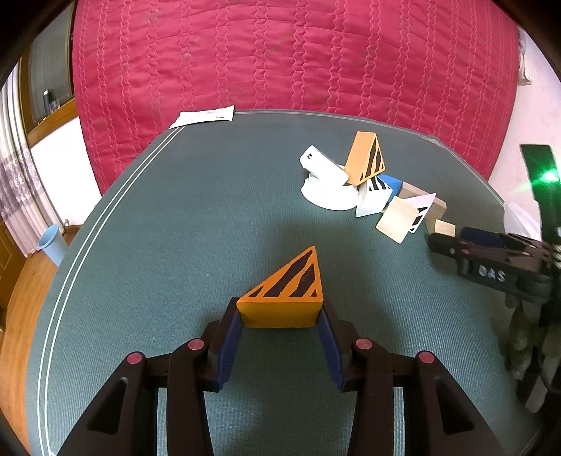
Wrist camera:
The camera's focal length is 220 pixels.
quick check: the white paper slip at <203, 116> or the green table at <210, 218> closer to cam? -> The green table
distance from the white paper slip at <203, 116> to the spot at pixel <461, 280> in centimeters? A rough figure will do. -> Approx. 56 cm
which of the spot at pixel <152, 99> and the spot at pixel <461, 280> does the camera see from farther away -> The spot at pixel <152, 99>
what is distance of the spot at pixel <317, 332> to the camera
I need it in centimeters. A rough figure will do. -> Approx. 13 cm
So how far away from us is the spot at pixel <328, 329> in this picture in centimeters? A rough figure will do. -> Approx. 9 cm
